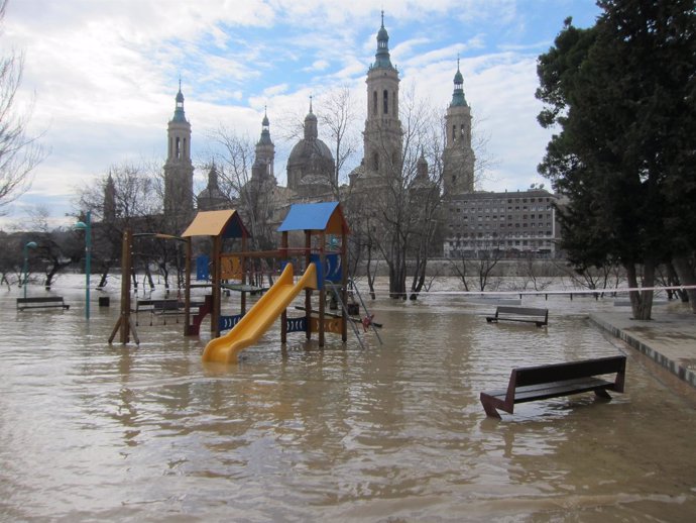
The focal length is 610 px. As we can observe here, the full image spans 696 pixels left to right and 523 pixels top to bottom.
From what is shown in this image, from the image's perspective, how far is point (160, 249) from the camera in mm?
40094

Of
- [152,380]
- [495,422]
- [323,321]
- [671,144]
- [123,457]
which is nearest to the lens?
[123,457]

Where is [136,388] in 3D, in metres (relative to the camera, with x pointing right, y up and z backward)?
(-2.88, -1.72, -8.34)

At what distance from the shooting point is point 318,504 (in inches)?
171

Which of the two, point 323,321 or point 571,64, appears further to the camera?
point 571,64

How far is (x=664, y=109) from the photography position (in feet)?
55.5

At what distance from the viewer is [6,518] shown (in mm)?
4047

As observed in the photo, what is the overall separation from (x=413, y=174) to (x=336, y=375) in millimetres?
22350

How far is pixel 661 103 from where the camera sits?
16750mm

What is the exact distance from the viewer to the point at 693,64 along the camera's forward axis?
1711cm

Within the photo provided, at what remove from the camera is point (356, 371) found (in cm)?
1008

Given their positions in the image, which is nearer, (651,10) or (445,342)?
(445,342)

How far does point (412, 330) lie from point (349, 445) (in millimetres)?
11322

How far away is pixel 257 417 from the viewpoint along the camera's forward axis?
679cm

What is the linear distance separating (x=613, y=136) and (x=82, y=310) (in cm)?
1978

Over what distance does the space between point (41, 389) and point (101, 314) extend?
14.2m

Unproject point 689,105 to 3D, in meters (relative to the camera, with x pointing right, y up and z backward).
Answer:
(9.29, 4.24, -16.66)

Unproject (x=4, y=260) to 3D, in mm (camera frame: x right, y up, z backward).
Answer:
(-31655, 46, -56438)

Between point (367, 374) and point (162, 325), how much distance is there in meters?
10.00

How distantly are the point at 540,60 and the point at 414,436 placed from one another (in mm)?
23819

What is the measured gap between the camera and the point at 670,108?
1681cm

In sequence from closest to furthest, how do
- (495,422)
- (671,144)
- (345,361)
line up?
1. (495,422)
2. (345,361)
3. (671,144)

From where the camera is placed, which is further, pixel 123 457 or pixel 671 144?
pixel 671 144
